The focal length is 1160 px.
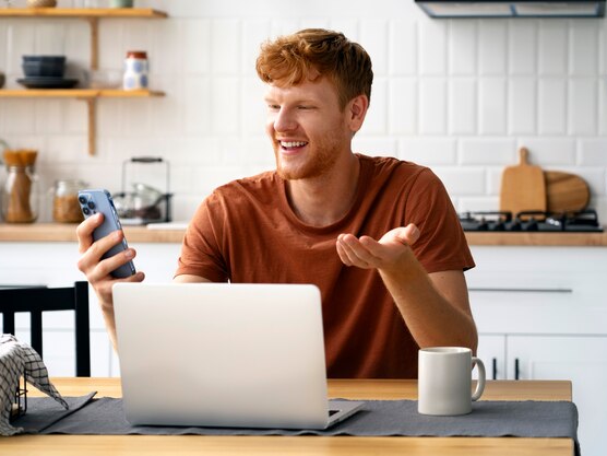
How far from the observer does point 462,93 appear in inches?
167

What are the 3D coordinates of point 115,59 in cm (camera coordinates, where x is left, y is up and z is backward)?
(72, 64, -443)

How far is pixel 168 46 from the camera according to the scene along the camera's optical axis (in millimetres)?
4384

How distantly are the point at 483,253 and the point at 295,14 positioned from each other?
1220 millimetres

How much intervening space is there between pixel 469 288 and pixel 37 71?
1.81m

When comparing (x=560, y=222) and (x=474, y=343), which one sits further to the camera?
(x=560, y=222)

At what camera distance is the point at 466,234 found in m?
3.66

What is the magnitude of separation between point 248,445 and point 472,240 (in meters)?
2.25

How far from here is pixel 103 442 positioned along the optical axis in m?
1.53

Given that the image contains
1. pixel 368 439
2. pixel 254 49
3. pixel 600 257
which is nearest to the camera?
pixel 368 439

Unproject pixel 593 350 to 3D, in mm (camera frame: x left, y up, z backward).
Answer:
(-911, -384, -3639)

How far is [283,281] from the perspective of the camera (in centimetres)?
234

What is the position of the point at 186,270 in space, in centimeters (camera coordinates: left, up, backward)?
(24, -9, -236)

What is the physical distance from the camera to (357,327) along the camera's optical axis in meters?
2.27

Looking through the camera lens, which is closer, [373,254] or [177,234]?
[373,254]

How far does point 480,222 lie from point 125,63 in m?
1.52

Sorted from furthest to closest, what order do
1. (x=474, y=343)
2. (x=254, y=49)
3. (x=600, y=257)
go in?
(x=254, y=49), (x=600, y=257), (x=474, y=343)

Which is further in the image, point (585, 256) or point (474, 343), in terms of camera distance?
point (585, 256)

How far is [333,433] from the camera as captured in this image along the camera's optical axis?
5.08ft

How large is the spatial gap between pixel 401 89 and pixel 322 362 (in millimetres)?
2839

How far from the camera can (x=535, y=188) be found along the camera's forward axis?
419 cm

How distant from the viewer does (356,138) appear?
14.0 ft

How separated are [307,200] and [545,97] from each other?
205cm
